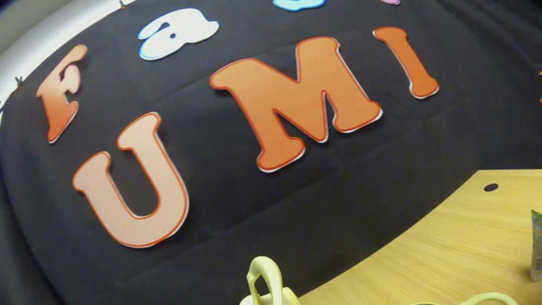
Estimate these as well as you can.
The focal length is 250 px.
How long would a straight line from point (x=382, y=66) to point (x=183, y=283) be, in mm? 904mm
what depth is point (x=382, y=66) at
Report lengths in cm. 64.9cm
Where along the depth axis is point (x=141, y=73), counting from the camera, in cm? 56.7cm
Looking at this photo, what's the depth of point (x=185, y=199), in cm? 53.6cm
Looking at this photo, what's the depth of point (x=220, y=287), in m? 0.536m
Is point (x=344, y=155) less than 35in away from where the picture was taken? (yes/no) Yes
